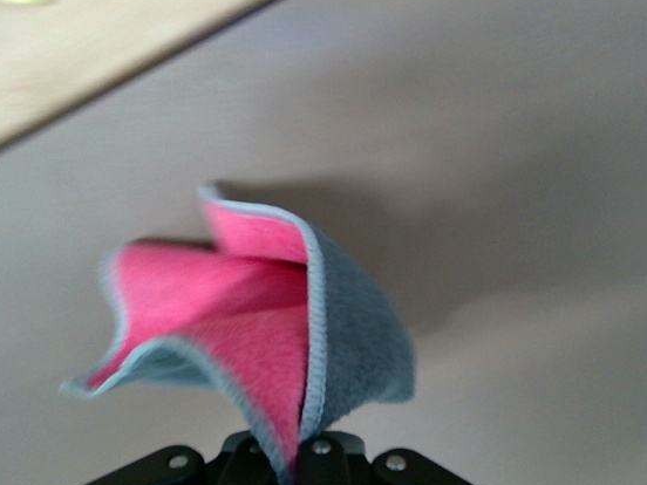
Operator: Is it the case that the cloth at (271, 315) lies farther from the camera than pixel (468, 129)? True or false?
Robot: false
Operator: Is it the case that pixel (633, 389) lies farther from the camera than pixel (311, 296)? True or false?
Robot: true
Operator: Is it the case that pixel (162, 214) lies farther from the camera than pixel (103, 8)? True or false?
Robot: true
